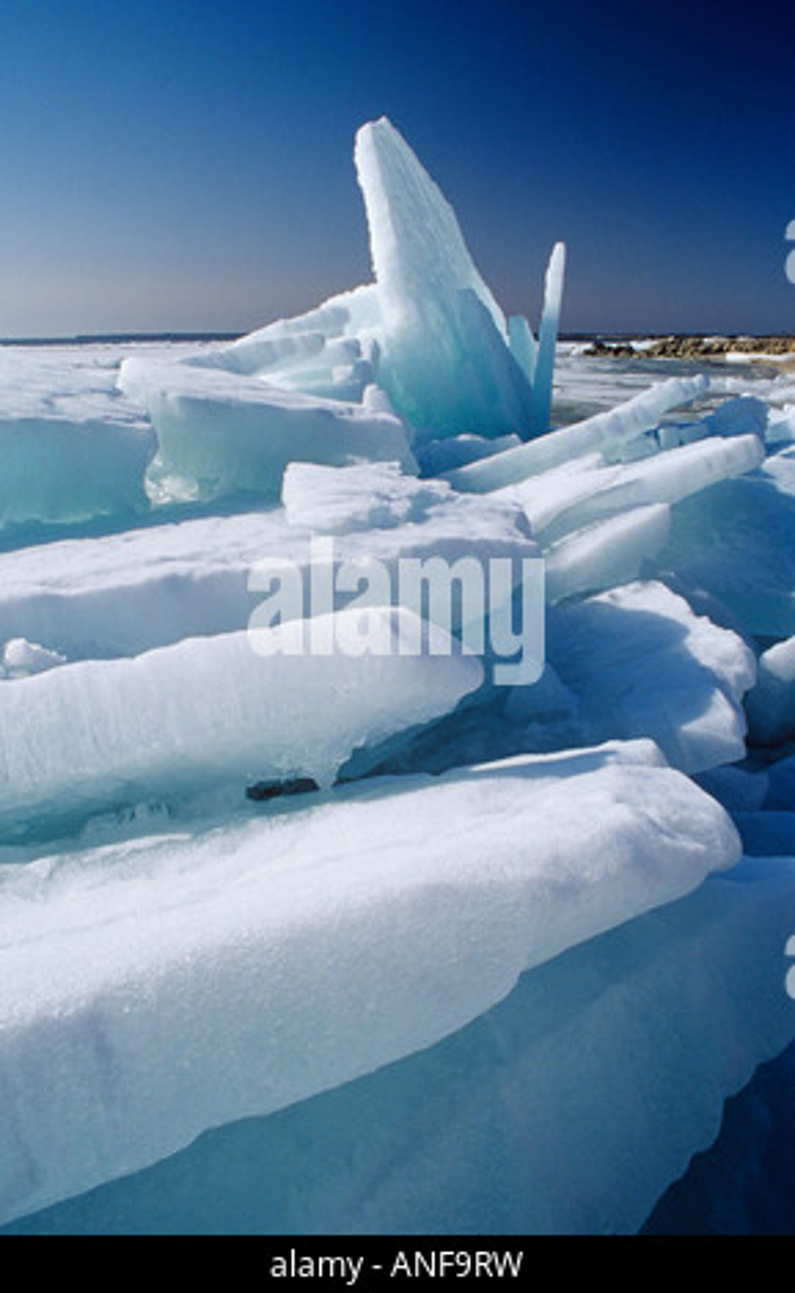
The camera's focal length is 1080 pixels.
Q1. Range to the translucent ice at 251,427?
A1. About 473 cm.

